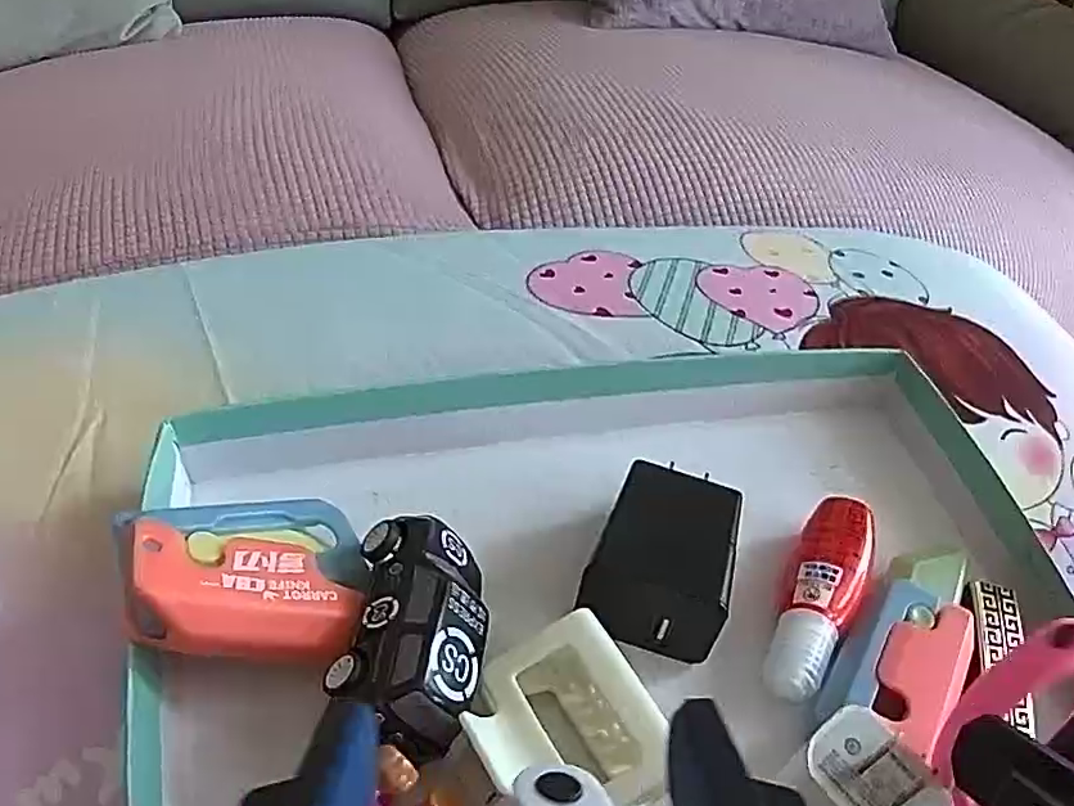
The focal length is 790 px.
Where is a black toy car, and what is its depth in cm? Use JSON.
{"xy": [420, 627], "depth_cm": 19.1}
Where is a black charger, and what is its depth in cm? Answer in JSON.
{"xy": [663, 558], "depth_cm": 22.1}
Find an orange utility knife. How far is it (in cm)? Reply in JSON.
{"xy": [237, 586], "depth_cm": 19.4}
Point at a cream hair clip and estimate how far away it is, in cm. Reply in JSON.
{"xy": [576, 708], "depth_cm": 19.0}
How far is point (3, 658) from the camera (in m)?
0.212
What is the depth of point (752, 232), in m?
0.413
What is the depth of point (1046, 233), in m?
0.535
